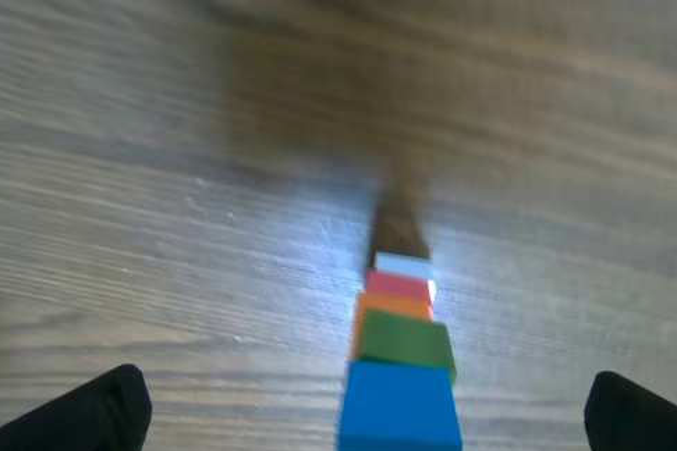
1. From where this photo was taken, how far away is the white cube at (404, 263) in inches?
8.2
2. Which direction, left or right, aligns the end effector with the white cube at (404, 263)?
right
